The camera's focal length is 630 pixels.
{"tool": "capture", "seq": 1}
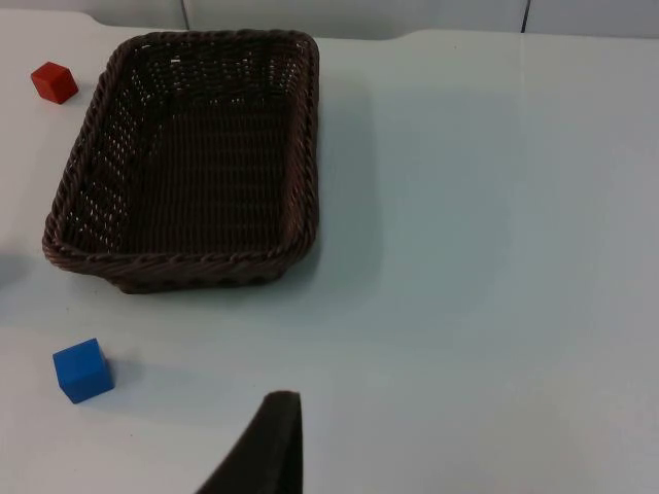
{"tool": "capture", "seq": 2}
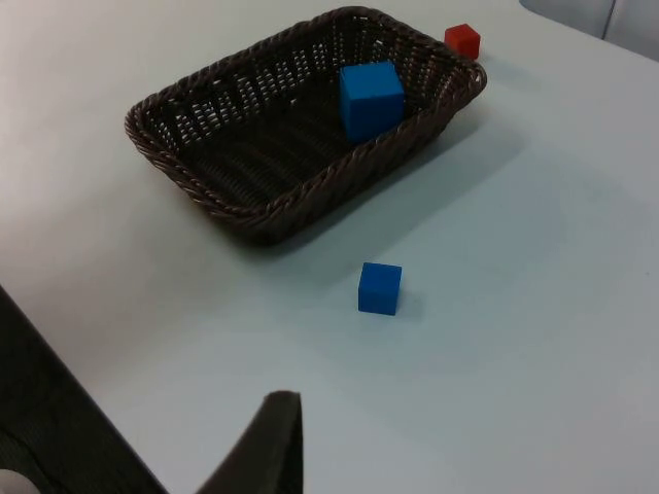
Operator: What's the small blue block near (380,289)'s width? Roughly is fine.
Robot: 3 cm.
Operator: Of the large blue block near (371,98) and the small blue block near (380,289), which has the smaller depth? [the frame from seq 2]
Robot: The small blue block.
